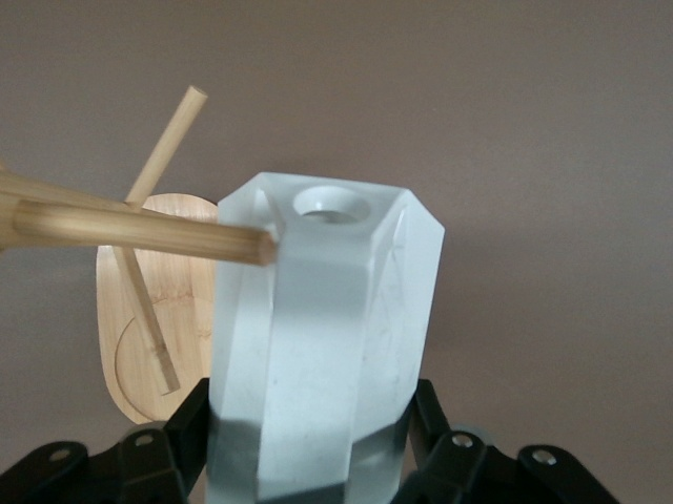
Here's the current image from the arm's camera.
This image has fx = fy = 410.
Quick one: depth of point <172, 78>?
36.3 centimetres.
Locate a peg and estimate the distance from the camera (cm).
<138, 232>, 10.6 centimetres
